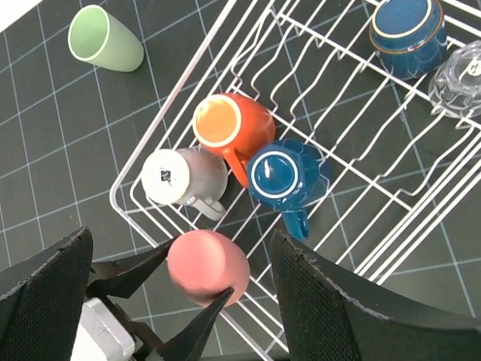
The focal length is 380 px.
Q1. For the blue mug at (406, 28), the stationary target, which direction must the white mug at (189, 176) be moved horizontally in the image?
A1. right

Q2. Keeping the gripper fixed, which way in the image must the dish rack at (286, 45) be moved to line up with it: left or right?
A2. left

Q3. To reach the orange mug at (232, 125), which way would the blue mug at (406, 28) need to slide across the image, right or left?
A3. left

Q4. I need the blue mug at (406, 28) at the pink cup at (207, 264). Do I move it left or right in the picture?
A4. left

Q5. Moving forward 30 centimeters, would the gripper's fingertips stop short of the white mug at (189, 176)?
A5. no

